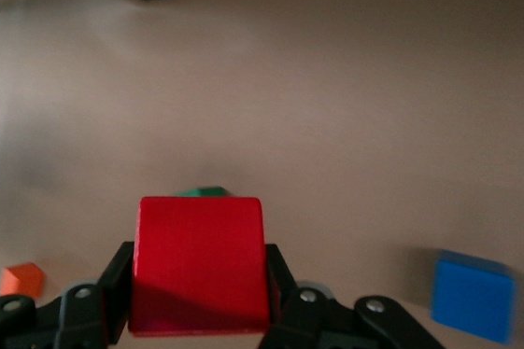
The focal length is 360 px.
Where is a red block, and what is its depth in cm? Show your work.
Position in the image: (199, 284)
Endpoints: (198, 198), (198, 333)
Apparent size = 333 − 198 = 135 px
Real size ≈ 4.9 cm
Distance = focal length × real size ÷ apparent size = 360 × 4.9 ÷ 135 = 13.1 cm
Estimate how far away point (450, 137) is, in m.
0.332
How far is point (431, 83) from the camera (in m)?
0.345
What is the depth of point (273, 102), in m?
0.437
